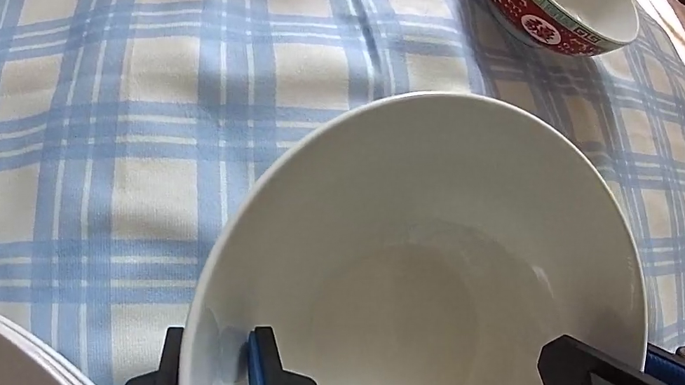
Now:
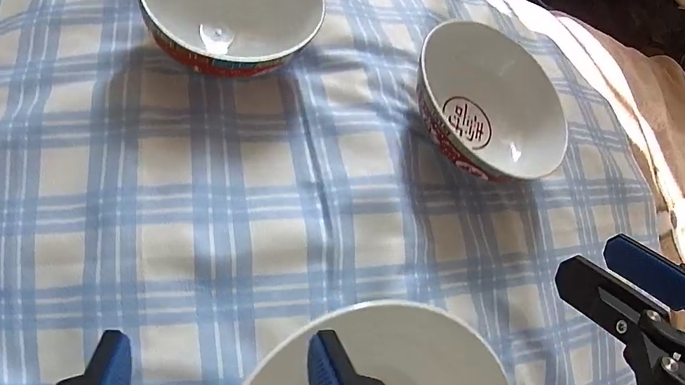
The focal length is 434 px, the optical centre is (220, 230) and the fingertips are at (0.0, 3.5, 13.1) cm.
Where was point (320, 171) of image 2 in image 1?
[361, 6]
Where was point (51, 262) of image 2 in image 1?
[18, 90]
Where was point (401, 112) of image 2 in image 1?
out of view
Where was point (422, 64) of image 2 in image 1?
out of view
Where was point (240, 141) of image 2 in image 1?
out of view
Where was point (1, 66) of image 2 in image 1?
out of view
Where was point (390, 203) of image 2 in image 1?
[449, 46]
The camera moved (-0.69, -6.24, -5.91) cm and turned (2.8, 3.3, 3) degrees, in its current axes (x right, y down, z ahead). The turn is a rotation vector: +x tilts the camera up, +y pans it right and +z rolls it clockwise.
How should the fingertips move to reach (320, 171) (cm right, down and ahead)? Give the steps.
Same point in image 1: (361, 6)
Lens distortion: too large to triangulate
Depth ≈ 23.5 cm
Right of the camera = (x - centre x) · depth / focal length = (320 - 220) · 23.5 / 434 = 5.4 cm
Down from the camera = (y - centre y) · depth / focal length = (171 - 230) · 23.5 / 434 = -3.2 cm
From the fingertips = (right, down, depth) - fingertips = (5.4, -3.2, 23.5) - (0.0, 3.5, 13.1) = (5.4, -6.7, 10.4) cm
Between the fingers? no
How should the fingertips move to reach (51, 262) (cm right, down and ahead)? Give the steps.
Same point in image 1: (18, 90)
Lens distortion: too large to triangulate
Depth ≈ 21.4 cm
Right of the camera ≈ -8.8 cm
Down from the camera ≈ 1.7 cm
From the fingertips = (right, down, depth) - fingertips = (-8.8, 1.7, 21.4) - (0.0, 3.5, 13.1) = (-8.8, -1.8, 8.3) cm
Between the fingers? no
